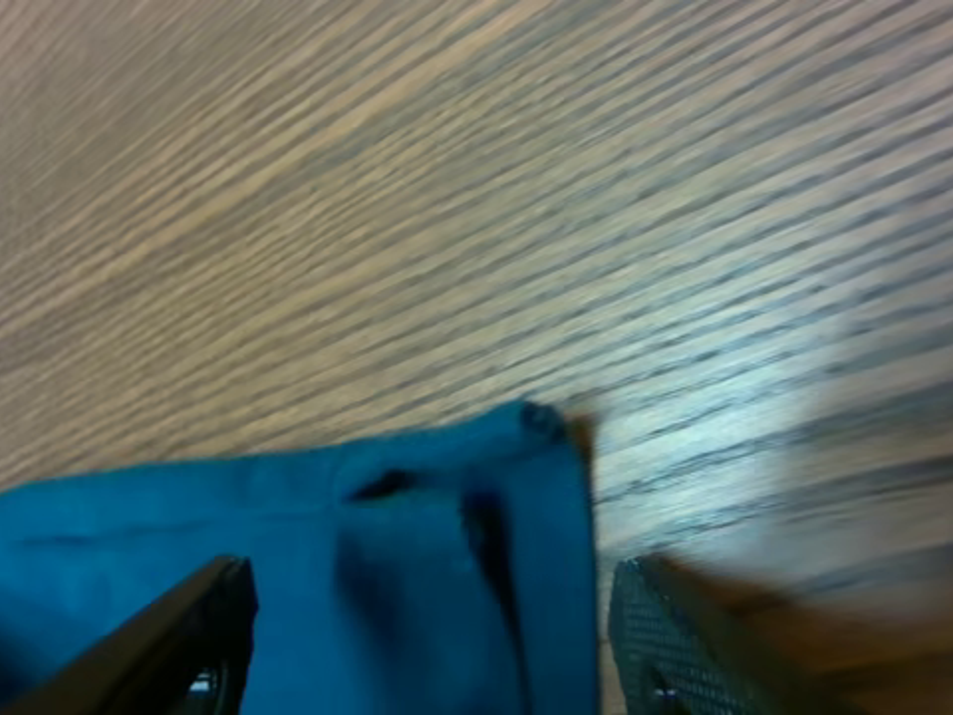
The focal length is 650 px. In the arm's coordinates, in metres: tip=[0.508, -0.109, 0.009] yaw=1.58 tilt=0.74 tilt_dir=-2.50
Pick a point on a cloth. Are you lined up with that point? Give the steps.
Cloth: pixel (411, 533)
Spot straight below the gripper: (466, 577)
Offset right in the picture ≈ -0.010 m
Offset up in the picture ≈ 0.007 m
Picture right, in the arm's axes = (cos(yaw), sin(yaw)) = (cos(1.58), sin(1.58)) = (-0.009, 1.000)
Picture up, in the arm's axes = (-sin(yaw), cos(yaw)) = (-1.000, -0.009)
Move = offset right * picture right + offset up * picture up = -0.010 * (-0.009, 1.000) + 0.007 * (-1.000, -0.009) = (-0.007, -0.010) m
Target = tip + move = (0.508, -0.109) + (-0.007, -0.010) = (0.501, -0.119) m
Length of the move = sqrt((-0.007)^2 + (-0.010)^2) = 0.012 m
Lined up (within 0.02 m)? 0.012 < 0.02, so yes
